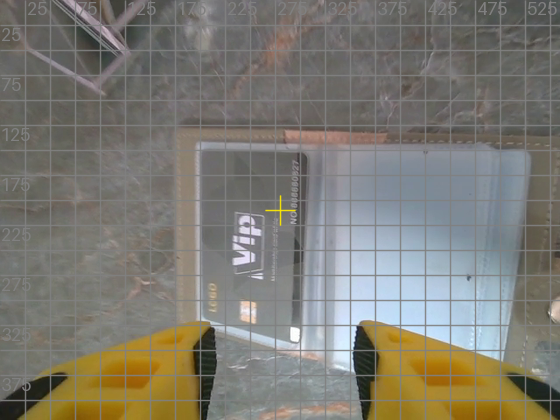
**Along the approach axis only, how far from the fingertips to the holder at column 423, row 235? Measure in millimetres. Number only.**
39

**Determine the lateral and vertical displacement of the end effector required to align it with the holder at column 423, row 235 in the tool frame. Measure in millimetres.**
right 51 and up 9

